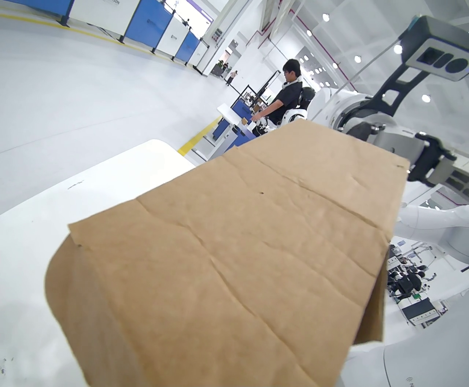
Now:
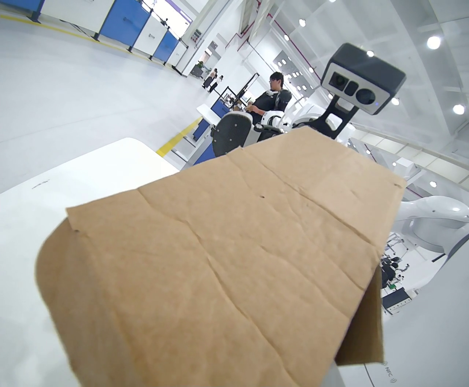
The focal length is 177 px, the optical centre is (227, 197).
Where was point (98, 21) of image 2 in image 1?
[123, 23]
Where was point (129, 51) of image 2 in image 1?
[153, 52]
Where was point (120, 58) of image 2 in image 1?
[143, 60]
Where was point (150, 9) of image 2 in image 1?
[172, 10]
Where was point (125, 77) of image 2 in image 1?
[148, 78]
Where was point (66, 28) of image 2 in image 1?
[93, 31]
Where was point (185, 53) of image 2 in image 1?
[206, 52]
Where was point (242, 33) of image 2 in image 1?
[263, 30]
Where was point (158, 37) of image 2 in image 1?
[180, 38]
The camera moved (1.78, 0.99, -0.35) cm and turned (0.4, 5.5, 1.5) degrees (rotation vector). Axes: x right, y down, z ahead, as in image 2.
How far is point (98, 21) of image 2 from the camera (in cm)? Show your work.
In image 1: (123, 23)
Lens distortion: too large to triangulate
Depth by eye: about 280.5 cm
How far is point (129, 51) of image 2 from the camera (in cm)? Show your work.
In image 1: (153, 52)
Lens distortion: too large to triangulate
Depth by eye: about 413.6 cm
